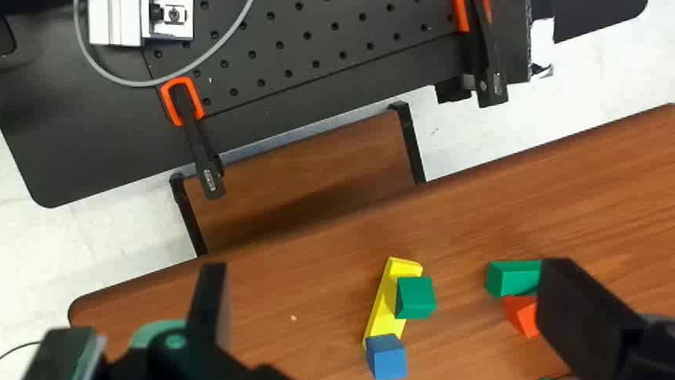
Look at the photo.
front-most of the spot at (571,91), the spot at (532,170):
The spot at (532,170)
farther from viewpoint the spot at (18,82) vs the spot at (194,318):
The spot at (18,82)
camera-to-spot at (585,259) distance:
580 millimeters
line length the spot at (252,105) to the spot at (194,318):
425 millimeters
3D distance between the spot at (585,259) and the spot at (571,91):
984 millimeters
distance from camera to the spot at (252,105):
530 millimeters
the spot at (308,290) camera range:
517 millimeters
